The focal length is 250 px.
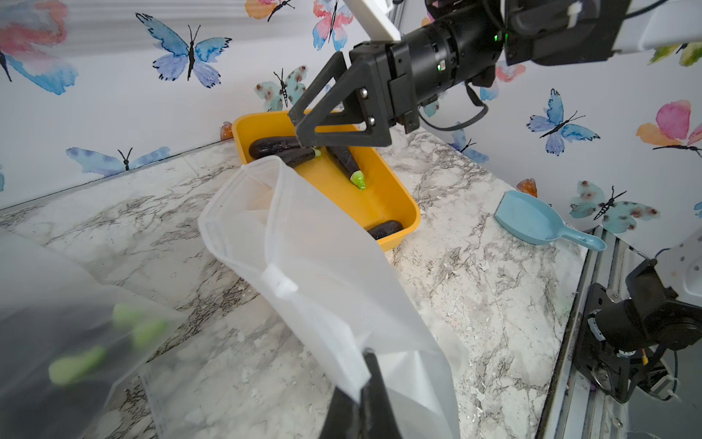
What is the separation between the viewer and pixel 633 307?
0.35 m

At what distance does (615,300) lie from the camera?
0.47m

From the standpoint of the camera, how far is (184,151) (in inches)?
20.30

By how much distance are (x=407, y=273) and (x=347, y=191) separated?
7.90 inches

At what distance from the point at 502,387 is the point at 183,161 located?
0.65 m

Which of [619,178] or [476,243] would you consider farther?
[619,178]

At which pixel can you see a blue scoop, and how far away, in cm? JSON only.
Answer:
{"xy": [539, 222], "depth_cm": 57.7}

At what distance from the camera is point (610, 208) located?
59.0cm

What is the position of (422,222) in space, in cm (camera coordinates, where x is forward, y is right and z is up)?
(51.1, 14.2, 0.3)

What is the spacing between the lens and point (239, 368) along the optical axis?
29.8 centimetres

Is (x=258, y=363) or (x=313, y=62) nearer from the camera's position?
(x=258, y=363)

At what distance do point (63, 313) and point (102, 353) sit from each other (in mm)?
66

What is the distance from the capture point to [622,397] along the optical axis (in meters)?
0.35

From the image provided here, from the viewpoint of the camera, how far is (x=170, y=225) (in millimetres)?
393

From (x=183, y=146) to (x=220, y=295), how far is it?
1.108 feet

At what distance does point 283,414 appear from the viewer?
28.0cm

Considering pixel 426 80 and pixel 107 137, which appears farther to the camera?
pixel 107 137

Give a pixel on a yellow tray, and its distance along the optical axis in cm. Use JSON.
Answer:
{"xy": [379, 201], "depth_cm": 50.4}

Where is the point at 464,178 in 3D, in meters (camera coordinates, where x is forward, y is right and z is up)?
(0.633, 0.284, 0.109)
